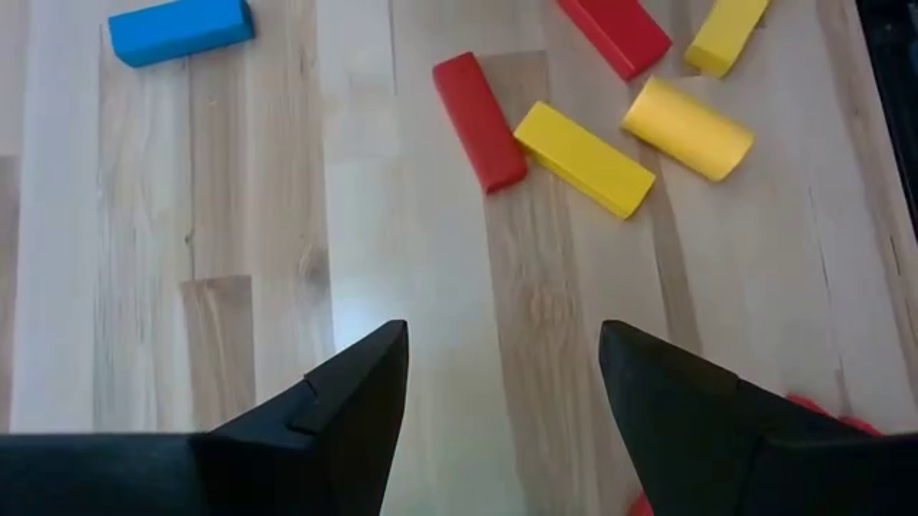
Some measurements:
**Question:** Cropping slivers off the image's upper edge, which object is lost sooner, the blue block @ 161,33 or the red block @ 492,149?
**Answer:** The blue block.

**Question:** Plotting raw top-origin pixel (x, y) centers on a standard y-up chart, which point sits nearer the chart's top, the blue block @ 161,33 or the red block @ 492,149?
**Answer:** The red block.

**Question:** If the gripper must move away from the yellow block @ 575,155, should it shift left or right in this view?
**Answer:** Left.

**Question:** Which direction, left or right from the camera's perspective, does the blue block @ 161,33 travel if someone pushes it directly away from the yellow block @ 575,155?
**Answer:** Left.

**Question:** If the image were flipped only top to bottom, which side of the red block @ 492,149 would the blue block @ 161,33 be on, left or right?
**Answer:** Left.

